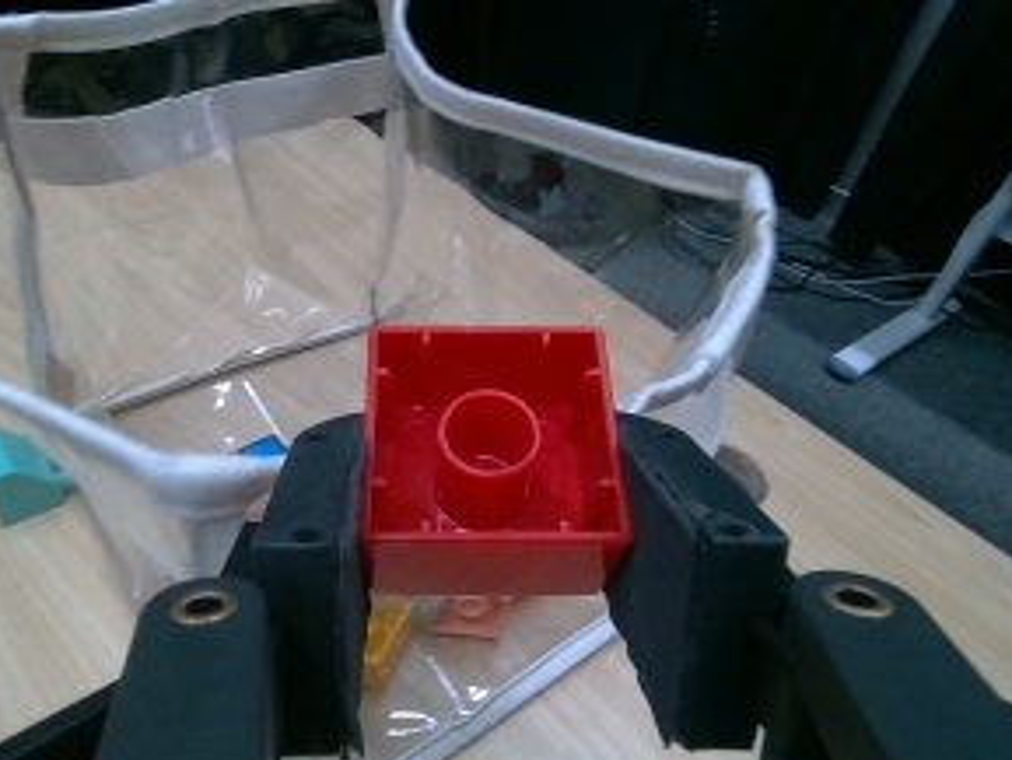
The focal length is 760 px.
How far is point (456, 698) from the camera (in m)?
0.311
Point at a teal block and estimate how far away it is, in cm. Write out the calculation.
Position in the image: (29, 485)
Edge pixels: (5, 431), (39, 512)
Size in pixels = √((39 − 5)² + (512 − 431)²) = 88 px
Actual size ≈ 3.9 cm
Distance from the camera = focal length × actual size ÷ size in pixels = 760 × 3.9 ÷ 88 = 33.7 cm
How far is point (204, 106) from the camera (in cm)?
31.3
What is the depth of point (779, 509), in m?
0.412
